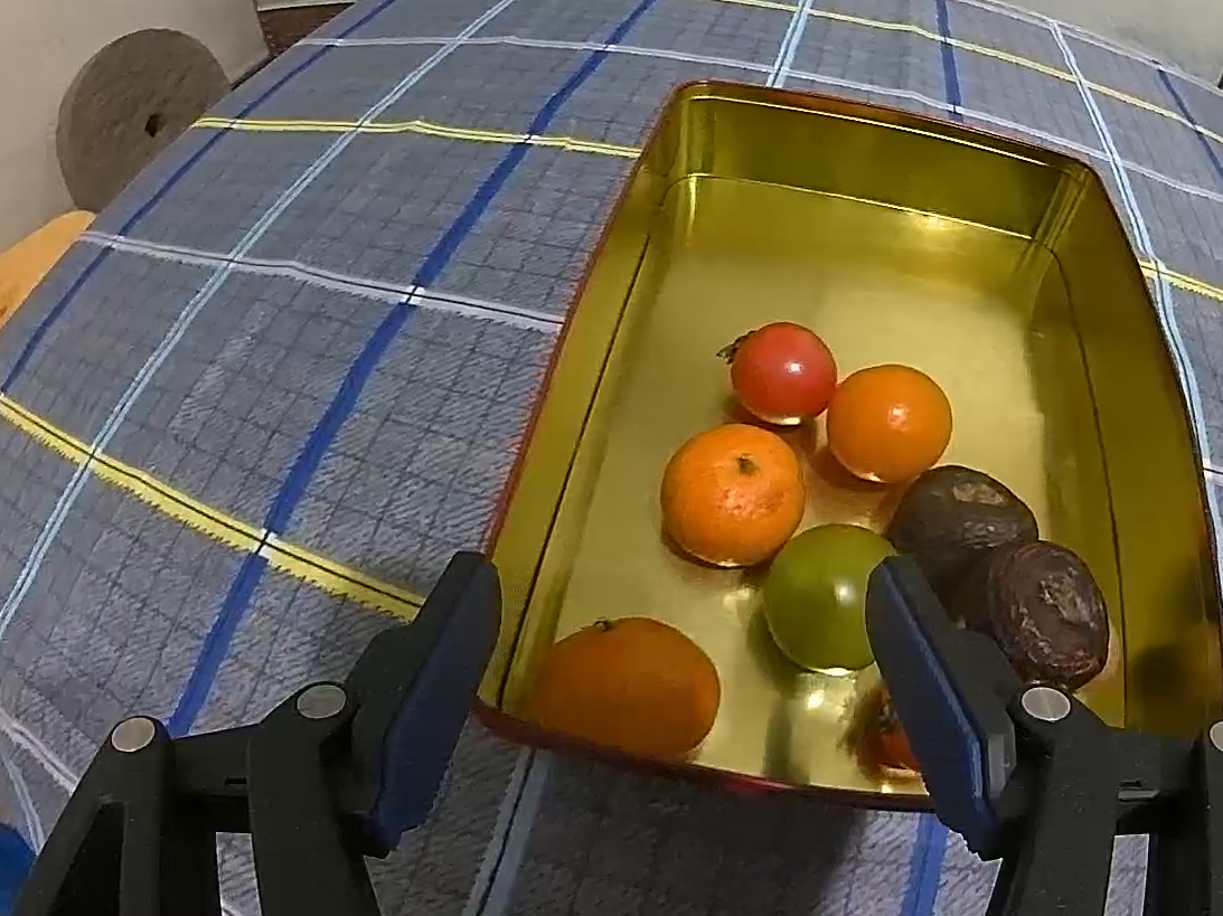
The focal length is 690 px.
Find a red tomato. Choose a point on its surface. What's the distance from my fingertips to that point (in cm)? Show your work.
Where the fingertips would meet: at (677, 562), depth ≈ 13.1 cm
Red tomato: at (786, 376), depth ≈ 19.6 cm
Forward = object depth - fingertip depth = 19.6 - 13.1 = 6.5 cm
Right of the fingertips ≈ 3.1 cm
Down from the fingertips ≈ -3.7 cm
Distance = √(forward² + right² + down²) = √(6.5² + 3.1² + (-3.7)²) = 8.1 cm
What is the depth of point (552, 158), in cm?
30.3
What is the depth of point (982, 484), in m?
0.177
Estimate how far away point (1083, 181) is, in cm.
23.7
